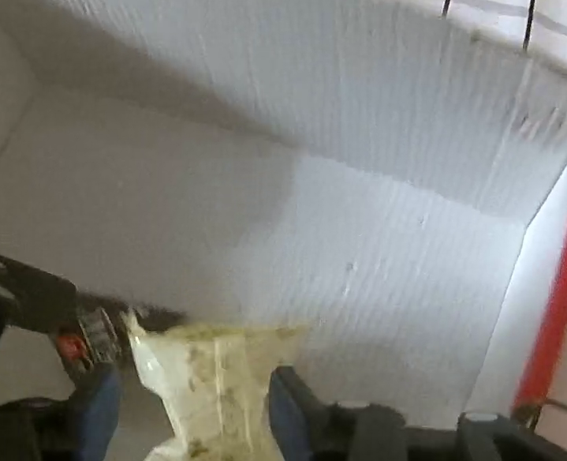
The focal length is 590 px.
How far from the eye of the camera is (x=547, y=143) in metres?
0.186

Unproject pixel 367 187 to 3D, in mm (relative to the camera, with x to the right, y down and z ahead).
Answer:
(38, -19, 263)

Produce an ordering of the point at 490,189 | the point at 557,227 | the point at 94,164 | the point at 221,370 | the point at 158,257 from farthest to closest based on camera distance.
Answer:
the point at 94,164, the point at 158,257, the point at 490,189, the point at 221,370, the point at 557,227

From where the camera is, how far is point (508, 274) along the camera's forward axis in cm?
24.2

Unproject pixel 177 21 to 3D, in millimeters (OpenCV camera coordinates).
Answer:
(-40, -83, 219)

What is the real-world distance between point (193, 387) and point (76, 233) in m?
0.126

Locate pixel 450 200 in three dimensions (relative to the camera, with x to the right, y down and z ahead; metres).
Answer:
(0.075, -0.014, 0.255)

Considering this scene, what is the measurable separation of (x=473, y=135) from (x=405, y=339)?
0.088 metres

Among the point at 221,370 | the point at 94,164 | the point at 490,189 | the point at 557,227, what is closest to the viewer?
the point at 557,227

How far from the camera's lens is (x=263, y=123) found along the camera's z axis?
266 mm

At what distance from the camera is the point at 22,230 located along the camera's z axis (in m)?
0.281

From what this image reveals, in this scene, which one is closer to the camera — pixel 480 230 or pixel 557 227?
pixel 557 227

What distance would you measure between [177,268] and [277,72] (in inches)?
3.90

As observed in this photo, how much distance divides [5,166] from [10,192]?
1.8cm

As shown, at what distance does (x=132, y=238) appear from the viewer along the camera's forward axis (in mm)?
271

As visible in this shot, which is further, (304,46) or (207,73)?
(207,73)

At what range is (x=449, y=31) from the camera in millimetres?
165

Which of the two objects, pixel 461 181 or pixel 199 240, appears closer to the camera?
pixel 461 181

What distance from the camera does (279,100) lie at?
24.3cm

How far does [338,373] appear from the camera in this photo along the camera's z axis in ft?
0.782

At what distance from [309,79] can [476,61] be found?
0.071 m

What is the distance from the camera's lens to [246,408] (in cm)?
18.1

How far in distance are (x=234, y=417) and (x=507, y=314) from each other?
118mm
